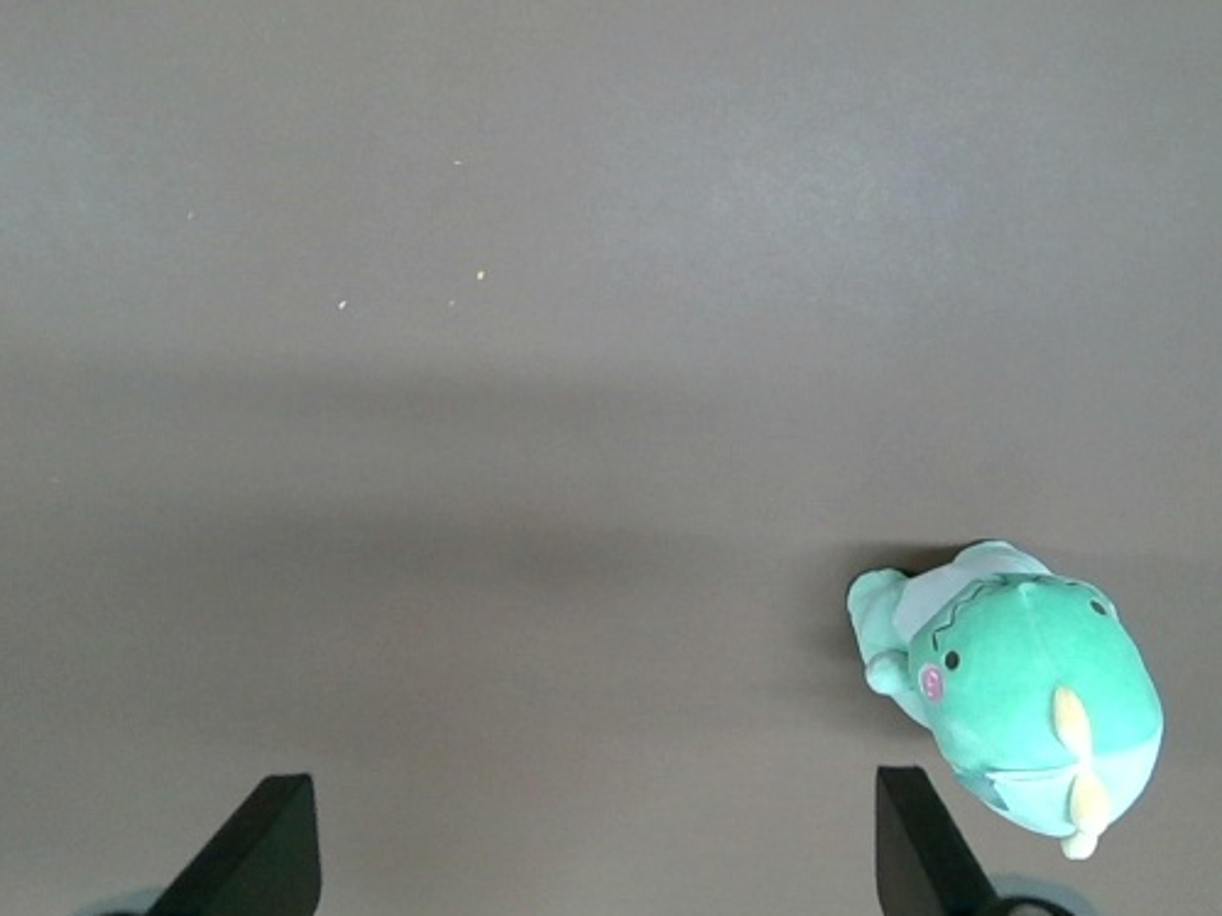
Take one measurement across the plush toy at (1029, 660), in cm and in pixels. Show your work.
Real size ≈ 9.8 cm
Opposite edges: (941, 749), (1099, 591)
Apparent size = √((1099 - 941)² + (749 - 591)²) = 223 px
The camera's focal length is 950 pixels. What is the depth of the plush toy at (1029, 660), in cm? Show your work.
Distance = focal length × real size / apparent size = 950 × 9.8 / 223 = 41.7 cm
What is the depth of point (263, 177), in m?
0.53
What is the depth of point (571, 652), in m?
0.58
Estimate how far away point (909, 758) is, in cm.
58.5
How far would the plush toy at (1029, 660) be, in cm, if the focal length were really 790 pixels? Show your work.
Distance = focal length × real size / apparent size = 790 × 9.8 / 223 = 34.7 cm
